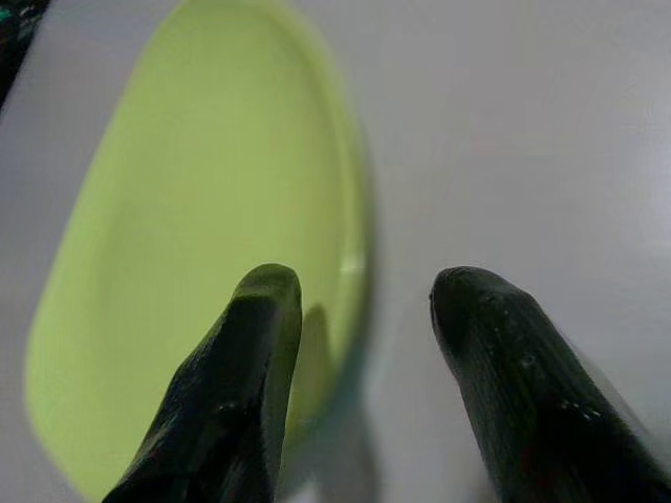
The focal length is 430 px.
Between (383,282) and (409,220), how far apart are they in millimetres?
18

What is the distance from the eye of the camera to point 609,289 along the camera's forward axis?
8.4 cm

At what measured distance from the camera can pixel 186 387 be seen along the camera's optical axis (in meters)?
0.063

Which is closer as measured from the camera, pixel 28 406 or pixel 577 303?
pixel 577 303

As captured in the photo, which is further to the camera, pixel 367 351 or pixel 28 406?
pixel 28 406

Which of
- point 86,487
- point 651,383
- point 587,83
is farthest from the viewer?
point 86,487

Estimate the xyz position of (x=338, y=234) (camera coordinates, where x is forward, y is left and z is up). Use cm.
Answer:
(11.8, -0.1, 0.4)

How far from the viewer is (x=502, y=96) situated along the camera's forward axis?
11.0 centimetres

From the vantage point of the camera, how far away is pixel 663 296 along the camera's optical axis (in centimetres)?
8.0

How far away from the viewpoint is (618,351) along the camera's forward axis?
0.080m

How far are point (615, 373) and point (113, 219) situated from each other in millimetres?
236

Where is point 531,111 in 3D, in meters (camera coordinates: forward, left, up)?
(0.106, -0.050, 0.034)

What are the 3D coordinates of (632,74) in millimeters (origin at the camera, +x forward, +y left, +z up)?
(95, -68, 39)

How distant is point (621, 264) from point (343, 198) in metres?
0.068

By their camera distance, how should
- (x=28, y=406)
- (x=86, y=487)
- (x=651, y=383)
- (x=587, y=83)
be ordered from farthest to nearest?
(x=28, y=406), (x=86, y=487), (x=587, y=83), (x=651, y=383)

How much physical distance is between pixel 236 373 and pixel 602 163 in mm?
89

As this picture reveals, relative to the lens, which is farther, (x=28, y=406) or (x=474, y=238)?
(x=28, y=406)

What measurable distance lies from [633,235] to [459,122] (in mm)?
50

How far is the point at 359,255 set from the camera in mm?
112

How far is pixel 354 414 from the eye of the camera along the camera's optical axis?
111mm

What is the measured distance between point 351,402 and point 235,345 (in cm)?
5.5

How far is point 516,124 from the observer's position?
0.350ft

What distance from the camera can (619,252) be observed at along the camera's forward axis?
3.39 inches
